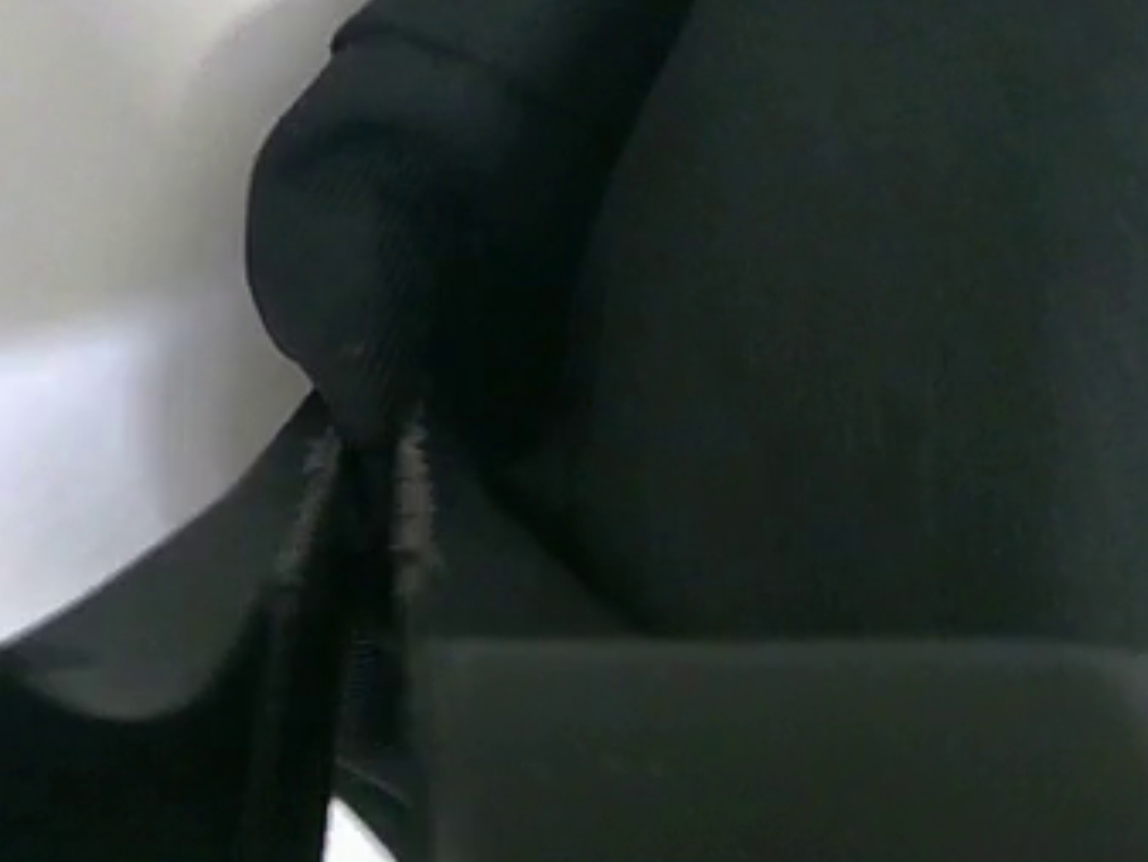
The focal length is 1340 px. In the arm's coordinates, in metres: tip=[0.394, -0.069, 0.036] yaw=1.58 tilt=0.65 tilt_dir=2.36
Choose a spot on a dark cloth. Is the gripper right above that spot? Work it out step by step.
Dark cloth: pixel (911, 161)
Where the gripper would land: (294, 307)
Error right in the picture: about 0.054 m
Error up in the picture: about 0.025 m
Picture right, in the arm's axes = (cos(yaw), sin(yaw)) = (cos(1.58), sin(1.58)) = (-0.009, 1.000)
Picture up, in the arm's axes = (-sin(yaw), cos(yaw)) = (-1.000, -0.009)
Move = error right * picture right + error up * picture up = 0.054 * (-0.009, 1.000) + 0.025 * (-1.000, -0.009) = (-0.025, 0.054) m
New position = tip + move = (0.394, -0.069) + (-0.025, 0.054) = (0.369, -0.015) m
Distance to move = sqrt((-0.025)^2 + 0.054^2) = 0.060 m
Lined up (within 0.02 m)? 0.060 >= 0.02, so no
